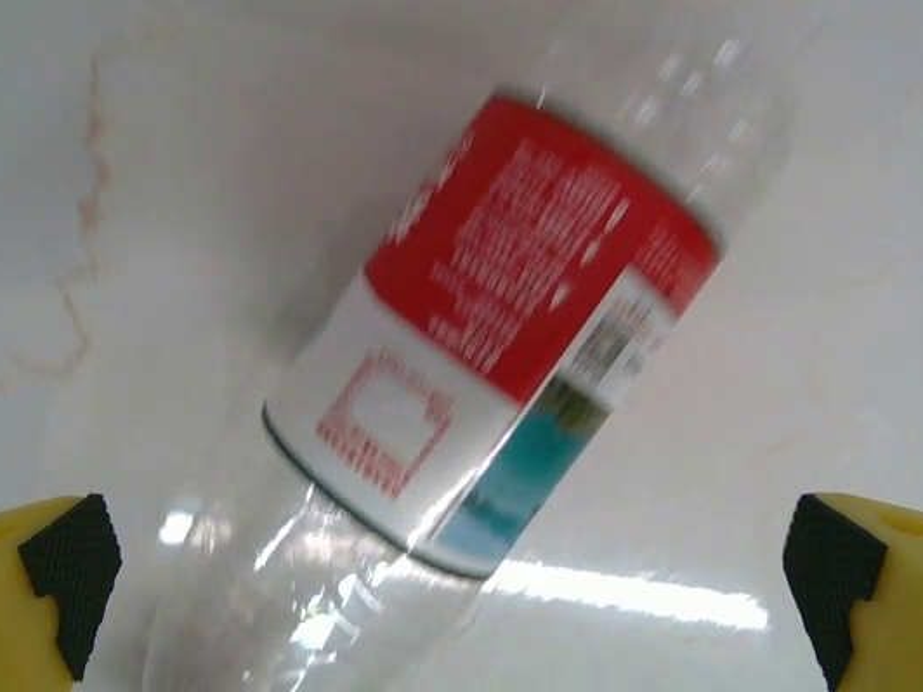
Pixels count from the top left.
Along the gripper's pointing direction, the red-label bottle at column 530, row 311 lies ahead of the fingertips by five centimetres.
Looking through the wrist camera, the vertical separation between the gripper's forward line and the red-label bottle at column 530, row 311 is one centimetre up.
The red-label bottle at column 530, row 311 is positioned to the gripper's right.
